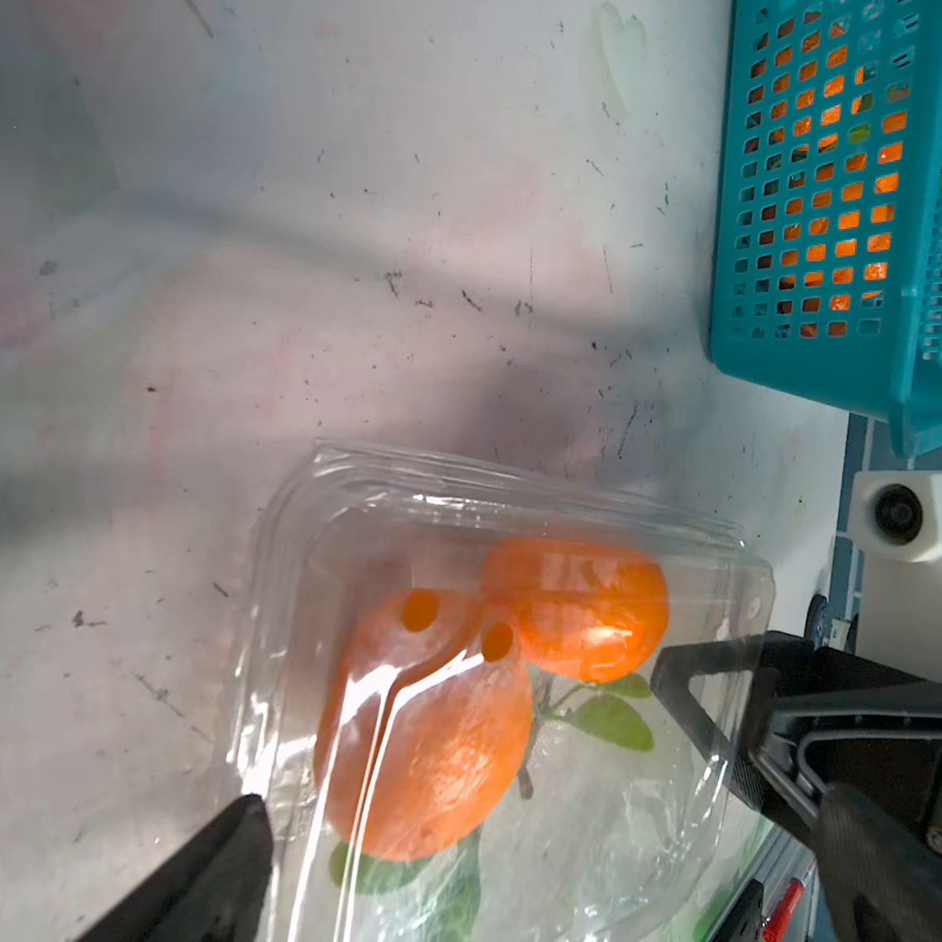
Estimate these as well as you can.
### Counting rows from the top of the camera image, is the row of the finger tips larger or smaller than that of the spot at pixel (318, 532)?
larger

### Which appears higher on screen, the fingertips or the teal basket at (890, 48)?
the teal basket at (890, 48)

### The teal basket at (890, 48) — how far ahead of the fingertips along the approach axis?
about 20.7 centimetres

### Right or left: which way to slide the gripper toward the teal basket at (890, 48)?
right

